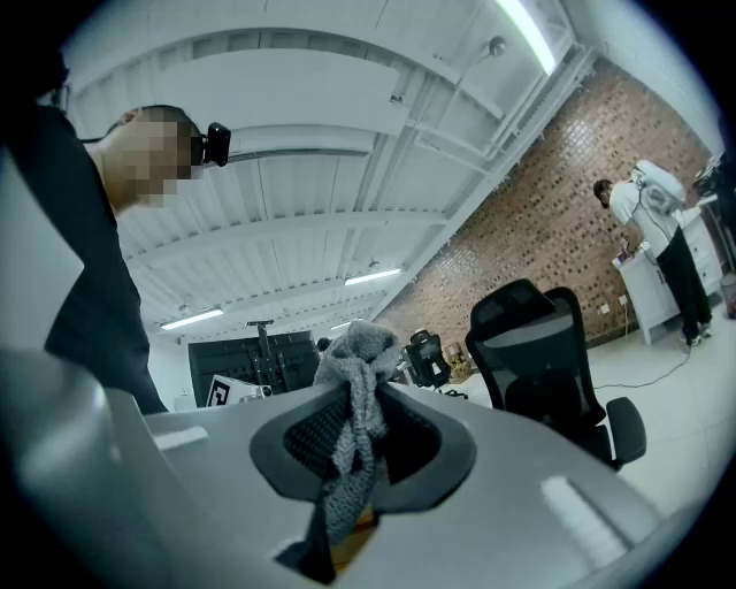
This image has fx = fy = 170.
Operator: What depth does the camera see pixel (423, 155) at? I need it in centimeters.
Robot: 170.8 cm
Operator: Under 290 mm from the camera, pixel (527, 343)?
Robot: No
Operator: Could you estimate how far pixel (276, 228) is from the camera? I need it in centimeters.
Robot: 179.2 cm
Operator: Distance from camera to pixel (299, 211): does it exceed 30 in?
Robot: Yes
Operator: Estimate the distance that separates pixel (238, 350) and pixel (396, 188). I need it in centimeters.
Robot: 255.5 cm
